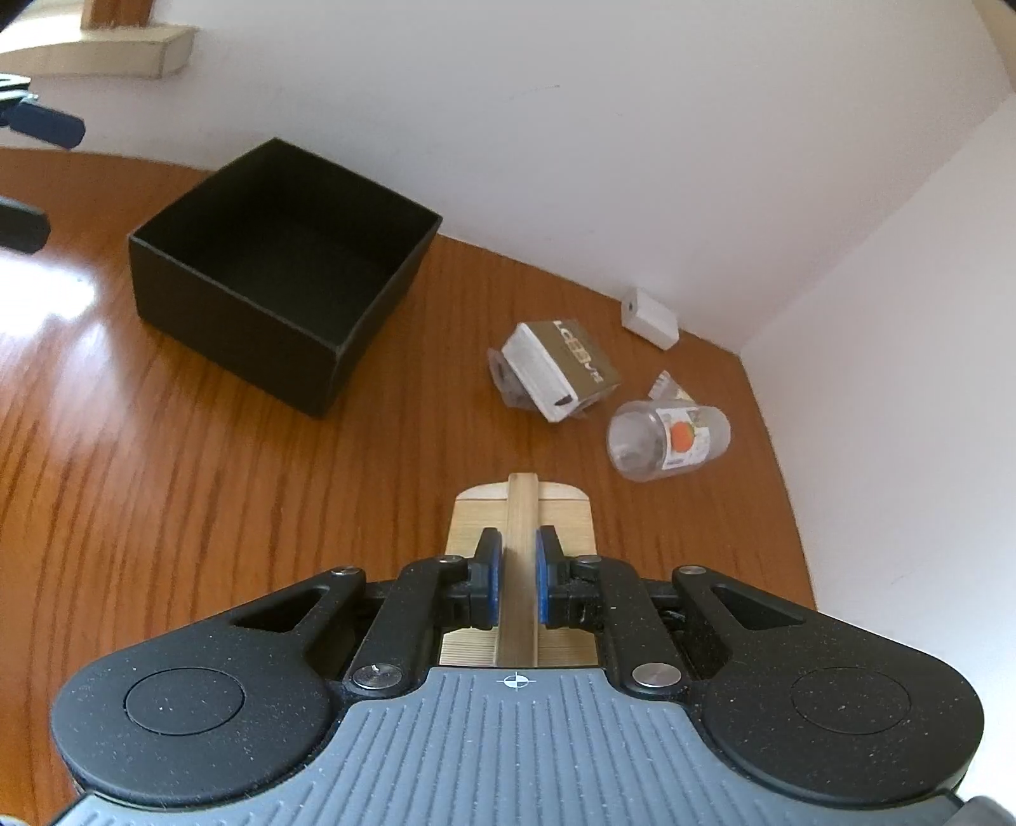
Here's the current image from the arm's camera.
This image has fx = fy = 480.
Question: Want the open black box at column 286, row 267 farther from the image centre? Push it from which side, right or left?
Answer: right

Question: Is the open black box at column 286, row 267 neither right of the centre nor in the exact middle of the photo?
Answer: yes

